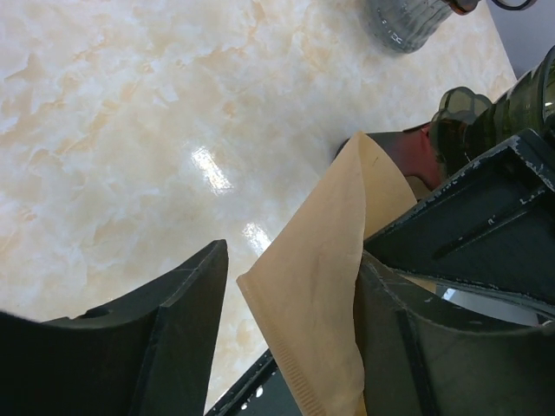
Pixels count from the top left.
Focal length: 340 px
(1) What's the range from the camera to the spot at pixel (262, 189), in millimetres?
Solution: Its depth is about 334 mm.
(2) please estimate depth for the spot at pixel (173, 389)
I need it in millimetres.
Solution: 82 mm or so.
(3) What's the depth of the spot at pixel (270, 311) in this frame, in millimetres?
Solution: Maybe 162 mm.
